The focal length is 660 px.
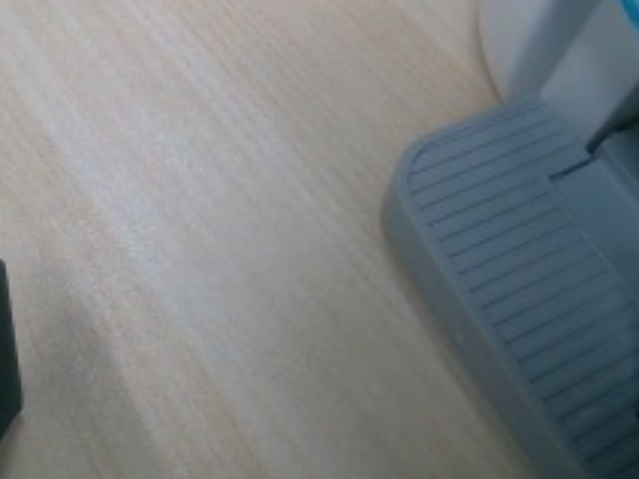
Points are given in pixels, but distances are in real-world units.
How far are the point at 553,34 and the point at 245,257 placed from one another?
0.210 ft

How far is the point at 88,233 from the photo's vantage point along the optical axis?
11.1cm

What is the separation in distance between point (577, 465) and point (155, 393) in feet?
0.205

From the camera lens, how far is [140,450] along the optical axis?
0.096 metres

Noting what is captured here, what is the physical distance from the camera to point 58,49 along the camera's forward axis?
0.418 feet

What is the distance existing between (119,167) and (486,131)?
66 mm

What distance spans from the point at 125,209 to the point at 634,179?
0.281 ft

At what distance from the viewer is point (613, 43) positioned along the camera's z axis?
0.336 feet

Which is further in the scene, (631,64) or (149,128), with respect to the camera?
(149,128)

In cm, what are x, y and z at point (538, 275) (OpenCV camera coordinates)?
(3.4, 0.6, 10.6)

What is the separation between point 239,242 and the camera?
4.53 inches

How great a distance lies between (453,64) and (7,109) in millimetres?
92

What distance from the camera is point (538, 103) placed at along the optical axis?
121 millimetres

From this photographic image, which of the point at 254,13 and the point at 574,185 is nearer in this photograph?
the point at 574,185

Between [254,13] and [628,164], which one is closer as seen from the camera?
[628,164]

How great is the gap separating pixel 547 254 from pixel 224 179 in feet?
0.187

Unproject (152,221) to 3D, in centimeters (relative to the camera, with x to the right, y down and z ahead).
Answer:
(-3.0, -0.3, 11.4)

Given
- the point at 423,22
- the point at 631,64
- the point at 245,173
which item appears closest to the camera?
the point at 631,64

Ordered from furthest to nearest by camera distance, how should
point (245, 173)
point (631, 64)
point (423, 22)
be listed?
point (423, 22)
point (245, 173)
point (631, 64)

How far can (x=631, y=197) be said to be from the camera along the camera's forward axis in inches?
4.40

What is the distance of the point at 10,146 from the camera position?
11.6cm

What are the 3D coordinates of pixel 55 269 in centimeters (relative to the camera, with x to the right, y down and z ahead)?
(-4.4, 0.5, 10.7)

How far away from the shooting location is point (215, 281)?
0.364 feet
